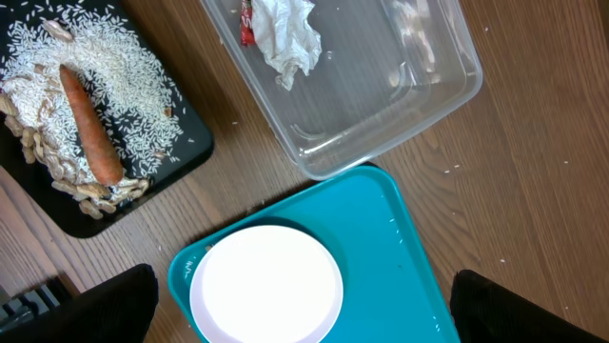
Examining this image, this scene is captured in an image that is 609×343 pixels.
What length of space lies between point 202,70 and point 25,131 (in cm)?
19.1

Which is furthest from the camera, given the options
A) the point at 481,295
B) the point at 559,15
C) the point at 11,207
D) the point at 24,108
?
the point at 559,15

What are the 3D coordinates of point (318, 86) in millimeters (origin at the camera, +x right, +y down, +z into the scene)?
(14, -100, 357)

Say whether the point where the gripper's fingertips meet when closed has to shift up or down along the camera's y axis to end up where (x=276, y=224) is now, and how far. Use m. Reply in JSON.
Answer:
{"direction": "down", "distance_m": 0.030}

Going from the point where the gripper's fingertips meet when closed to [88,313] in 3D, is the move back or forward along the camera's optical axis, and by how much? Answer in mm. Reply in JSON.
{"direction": "back", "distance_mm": 29}

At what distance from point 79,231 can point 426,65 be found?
438 mm

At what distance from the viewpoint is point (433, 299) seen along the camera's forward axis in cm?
42.8

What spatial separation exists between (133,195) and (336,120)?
0.247m

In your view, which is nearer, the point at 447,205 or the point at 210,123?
the point at 210,123

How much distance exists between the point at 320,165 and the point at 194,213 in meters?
0.160

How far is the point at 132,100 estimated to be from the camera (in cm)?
32.6

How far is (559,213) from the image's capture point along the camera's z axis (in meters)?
0.436

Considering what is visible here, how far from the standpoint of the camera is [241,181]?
366mm

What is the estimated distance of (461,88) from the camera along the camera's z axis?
371 millimetres

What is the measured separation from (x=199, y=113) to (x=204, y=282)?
0.643 ft

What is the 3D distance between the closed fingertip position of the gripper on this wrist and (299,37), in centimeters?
26.2

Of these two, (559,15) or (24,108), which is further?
(559,15)

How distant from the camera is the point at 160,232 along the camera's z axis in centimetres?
36.4

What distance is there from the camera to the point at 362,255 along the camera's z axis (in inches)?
15.95

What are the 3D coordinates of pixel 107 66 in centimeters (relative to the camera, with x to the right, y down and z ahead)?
(-20.6, -11.0, 31.7)

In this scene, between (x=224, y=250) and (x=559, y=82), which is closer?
(x=224, y=250)

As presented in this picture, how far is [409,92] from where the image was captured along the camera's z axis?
373mm

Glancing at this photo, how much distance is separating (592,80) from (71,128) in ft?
2.074

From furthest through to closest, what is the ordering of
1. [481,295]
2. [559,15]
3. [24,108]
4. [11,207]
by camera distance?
[559,15] → [11,207] → [24,108] → [481,295]

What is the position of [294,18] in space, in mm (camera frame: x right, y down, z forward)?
(-11, -147, 294)

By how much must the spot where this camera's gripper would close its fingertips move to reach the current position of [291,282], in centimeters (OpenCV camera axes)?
(-1.7, 10.3, 29.0)

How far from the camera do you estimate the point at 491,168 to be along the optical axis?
40.9cm
